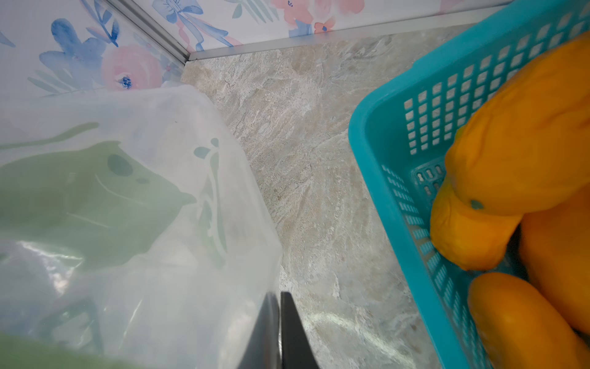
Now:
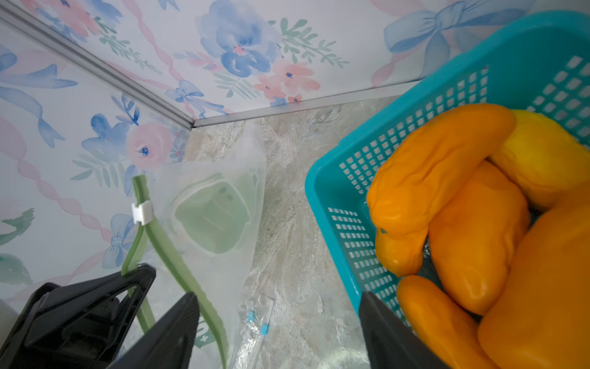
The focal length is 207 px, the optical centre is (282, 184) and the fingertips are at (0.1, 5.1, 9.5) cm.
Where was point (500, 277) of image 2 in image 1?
out of view
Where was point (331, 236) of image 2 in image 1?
[390, 203]
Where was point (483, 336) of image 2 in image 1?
out of view
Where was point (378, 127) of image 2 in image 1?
[484, 43]
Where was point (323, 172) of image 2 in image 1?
[380, 108]
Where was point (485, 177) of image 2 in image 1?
out of view
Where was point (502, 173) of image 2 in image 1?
out of view
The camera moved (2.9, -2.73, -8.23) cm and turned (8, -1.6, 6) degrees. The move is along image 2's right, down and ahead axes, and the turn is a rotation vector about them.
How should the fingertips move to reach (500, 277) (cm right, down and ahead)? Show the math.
Match in image 1: out of view, so can't triangulate
Estimated depth ≈ 18.1 cm
Right of the camera ≈ 19.2 cm
Down from the camera ≈ 7.6 cm
From the fingertips = (right, down, depth) − fingertips = (19.2, 7.6, 18.1) − (0.1, 5.1, 9.5) = (19.1, 2.5, 8.6) cm
Between the fingers? no
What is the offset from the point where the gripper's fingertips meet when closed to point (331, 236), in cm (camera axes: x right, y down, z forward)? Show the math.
Match in image 1: (390, 203)
Lens distortion: small
With the camera's turn undone = (390, 203) rotated by (-8, 1.6, -6) degrees = (403, 221)
Shift in x = 403 − 331 = 72 px
Pixels from centre = 403 − 282 = 121 px
Depth = (focal length × move right − pixels from centre × move ahead) / shift = (207 × 2.9 − 121 × (-8.23)) / 72 = (600.3 − (-995.83)) / 72 = 1596.13 / 72 = 22.2 cm
Right of the camera ≈ 5.3 cm
Down from the camera ≈ 5.2 cm
From the fingertips = (right, down, depth) − fingertips = (5.3, 5.2, 22.2) − (0.1, 5.1, 9.5) = (5.2, 0.1, 12.7) cm
Between the fingers? no
